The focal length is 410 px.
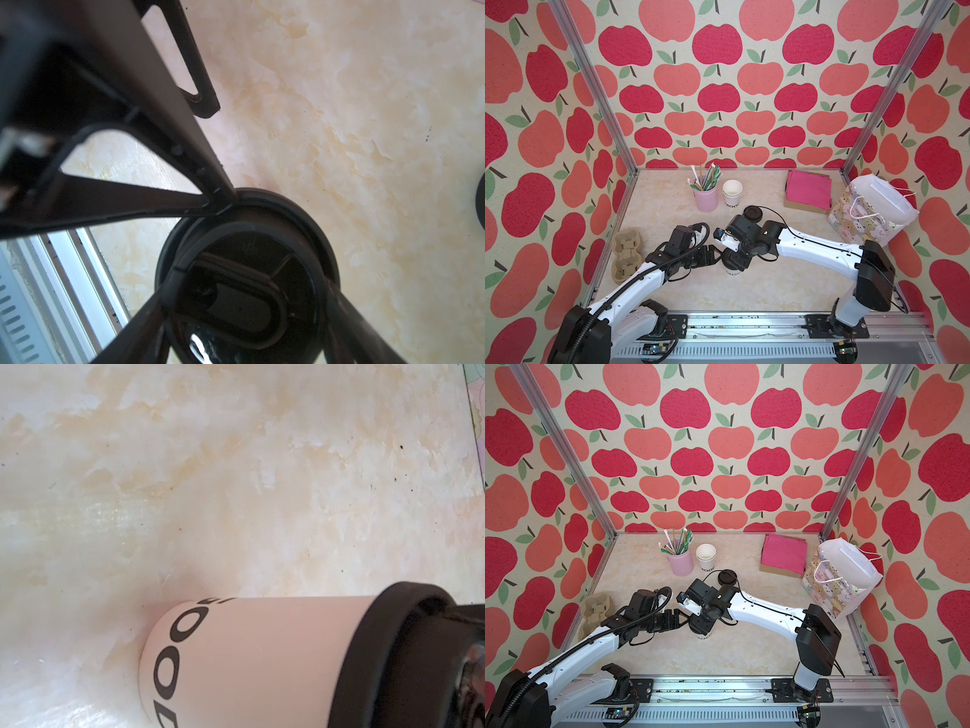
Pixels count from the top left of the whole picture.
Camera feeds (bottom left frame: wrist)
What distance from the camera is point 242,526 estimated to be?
0.759 ft

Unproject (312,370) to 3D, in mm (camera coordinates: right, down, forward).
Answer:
(45, -110, 283)

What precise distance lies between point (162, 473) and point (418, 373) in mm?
327

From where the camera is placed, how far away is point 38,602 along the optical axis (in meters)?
0.15

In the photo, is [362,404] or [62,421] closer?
[62,421]

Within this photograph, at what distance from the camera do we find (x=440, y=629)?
0.11 m

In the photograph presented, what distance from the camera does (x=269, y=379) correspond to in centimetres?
24.9

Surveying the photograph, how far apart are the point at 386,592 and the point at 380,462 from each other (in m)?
0.26

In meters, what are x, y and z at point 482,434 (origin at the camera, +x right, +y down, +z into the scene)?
(0.289, -0.126, 0.535)

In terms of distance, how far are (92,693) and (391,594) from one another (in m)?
0.12

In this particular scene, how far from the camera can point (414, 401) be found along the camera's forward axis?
1.339 ft

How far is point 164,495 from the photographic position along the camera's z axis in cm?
19.1

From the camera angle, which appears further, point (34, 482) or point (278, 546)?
point (278, 546)

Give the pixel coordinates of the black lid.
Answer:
(388, 704)

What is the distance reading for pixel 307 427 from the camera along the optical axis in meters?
0.28

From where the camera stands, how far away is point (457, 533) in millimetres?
493

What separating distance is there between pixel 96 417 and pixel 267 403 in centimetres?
11.4

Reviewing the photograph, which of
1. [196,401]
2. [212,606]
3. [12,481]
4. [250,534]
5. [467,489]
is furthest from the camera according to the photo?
[467,489]
